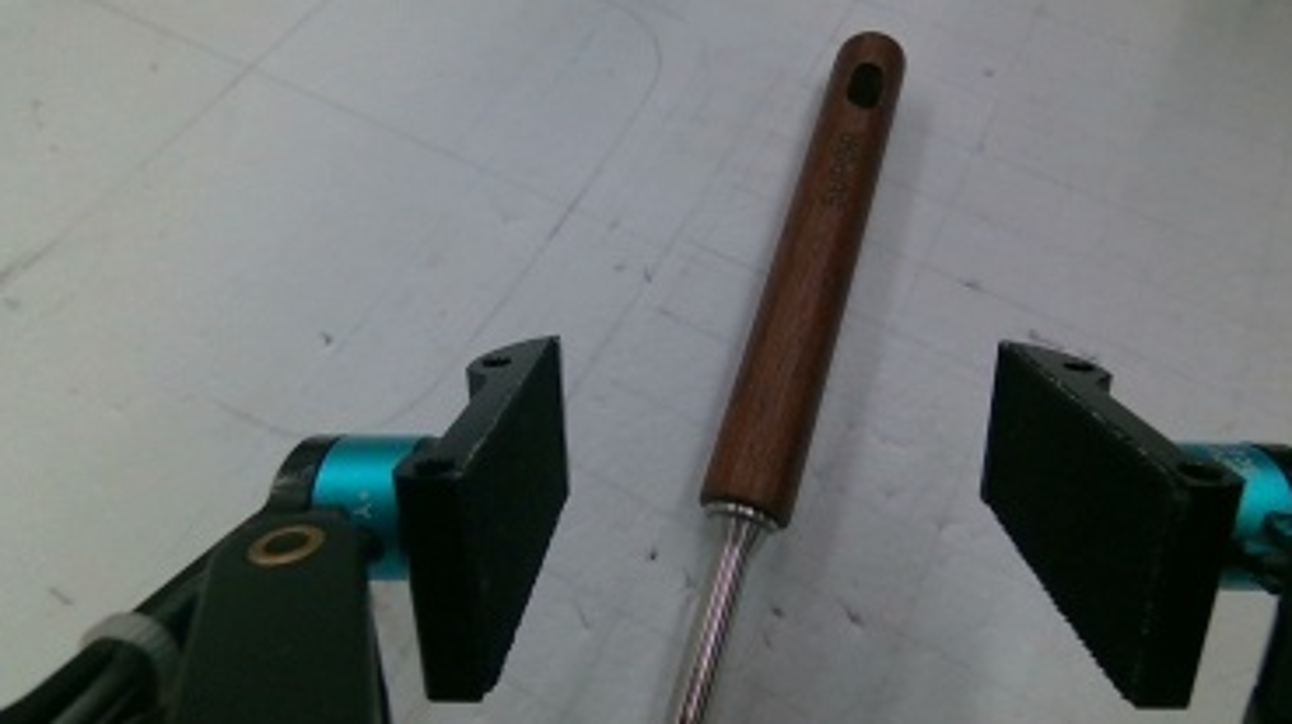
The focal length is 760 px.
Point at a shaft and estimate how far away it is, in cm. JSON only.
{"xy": [709, 638], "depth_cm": 13.7}
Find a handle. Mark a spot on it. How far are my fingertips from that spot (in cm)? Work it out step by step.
Where the fingertips would meet: at (768, 407), depth ≈ 11.4 cm
Handle: at (810, 271), depth ≈ 15.5 cm
Forward = object depth - fingertip depth = 15.5 - 11.4 = 4.1 cm
Right of the fingertips ≈ 1.2 cm
Down from the fingertips ≈ -2.5 cm
Straight-line distance = √(forward² + right² + down²) = √(4.1² + 1.2² + (-2.5)²) = 4.9 cm
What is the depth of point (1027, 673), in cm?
13.7
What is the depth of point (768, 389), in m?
0.142
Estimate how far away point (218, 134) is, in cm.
19.1
